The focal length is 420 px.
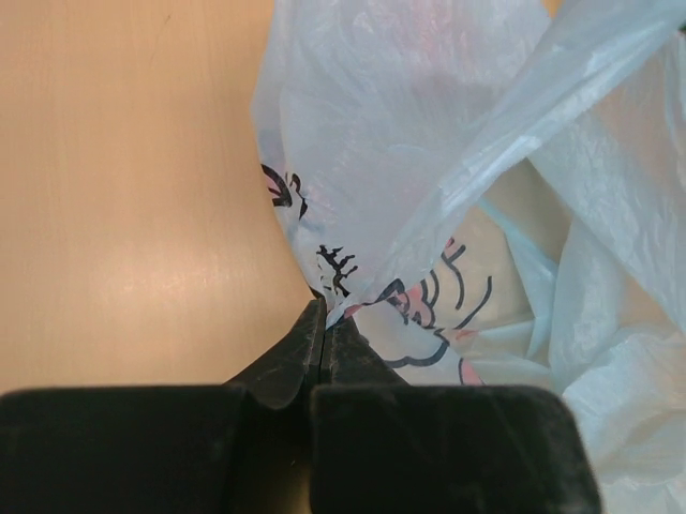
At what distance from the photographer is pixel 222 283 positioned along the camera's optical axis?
12.26 inches

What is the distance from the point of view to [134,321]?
0.295 m

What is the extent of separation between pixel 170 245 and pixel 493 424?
0.309 meters

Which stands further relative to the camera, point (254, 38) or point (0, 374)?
point (254, 38)

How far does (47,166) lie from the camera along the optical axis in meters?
0.294

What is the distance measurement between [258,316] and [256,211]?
0.080 meters

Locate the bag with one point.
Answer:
(429, 161)

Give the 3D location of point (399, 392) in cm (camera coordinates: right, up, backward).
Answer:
(0.4, -1.1, -3.4)

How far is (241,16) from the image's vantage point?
13.39 inches

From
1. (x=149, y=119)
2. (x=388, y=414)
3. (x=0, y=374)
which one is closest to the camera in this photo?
(x=388, y=414)

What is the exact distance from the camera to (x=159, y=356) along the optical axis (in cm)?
29.6

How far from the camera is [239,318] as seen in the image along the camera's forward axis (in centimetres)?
31.1

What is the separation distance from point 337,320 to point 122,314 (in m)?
0.234

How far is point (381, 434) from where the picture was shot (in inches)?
1.26

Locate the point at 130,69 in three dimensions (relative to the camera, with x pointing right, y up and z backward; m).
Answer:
(-0.164, 0.148, -0.315)

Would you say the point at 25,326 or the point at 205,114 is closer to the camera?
the point at 25,326

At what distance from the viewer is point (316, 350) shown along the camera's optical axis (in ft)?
0.321

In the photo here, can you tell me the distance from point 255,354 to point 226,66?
228 millimetres
